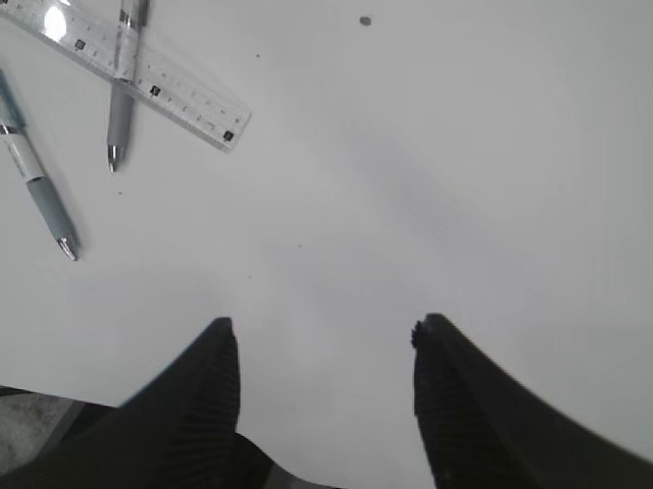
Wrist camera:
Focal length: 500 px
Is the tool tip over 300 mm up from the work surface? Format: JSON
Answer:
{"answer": false}
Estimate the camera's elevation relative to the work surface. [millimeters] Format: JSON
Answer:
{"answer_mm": 302}
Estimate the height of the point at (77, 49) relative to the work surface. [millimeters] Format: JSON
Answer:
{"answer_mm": 15}
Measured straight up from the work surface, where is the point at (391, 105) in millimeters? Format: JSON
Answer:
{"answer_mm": 0}
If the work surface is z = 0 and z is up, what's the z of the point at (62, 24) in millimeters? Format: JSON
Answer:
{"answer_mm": 16}
